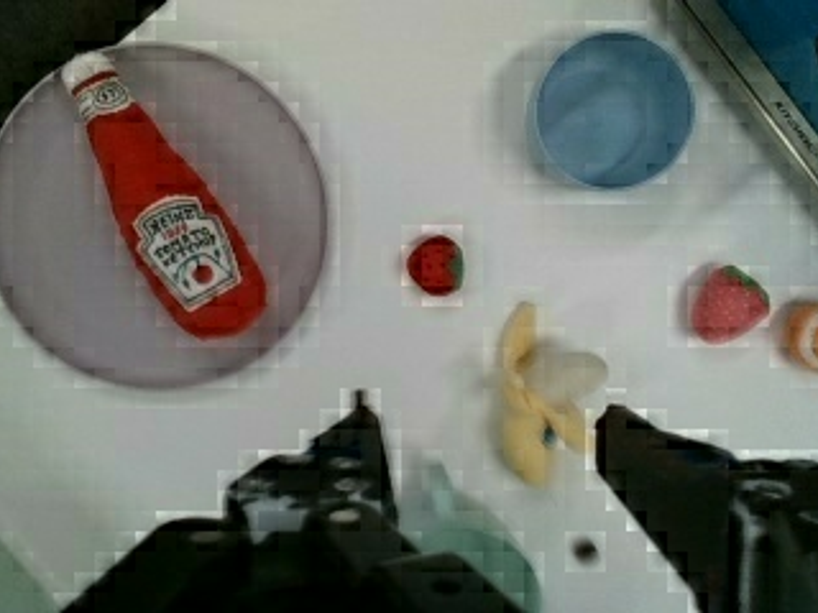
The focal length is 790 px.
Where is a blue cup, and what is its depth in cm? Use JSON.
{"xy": [612, 108], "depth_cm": 59.0}
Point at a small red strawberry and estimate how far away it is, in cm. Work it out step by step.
Pixel: (435, 264)
Edge pixels: (434, 236), (434, 295)
Span in pixels = 295 - 236 = 59 px
Real span ~ 4.4 cm
Depth = focal length * real span / span in pixels = 790 * 4.4 / 59 = 58.9 cm
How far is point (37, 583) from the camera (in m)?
0.577
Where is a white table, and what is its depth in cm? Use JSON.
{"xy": [402, 126], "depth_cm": 59.6}
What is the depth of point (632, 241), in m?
0.604
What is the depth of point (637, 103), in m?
0.589
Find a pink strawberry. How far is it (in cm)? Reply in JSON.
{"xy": [727, 302], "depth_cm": 58.0}
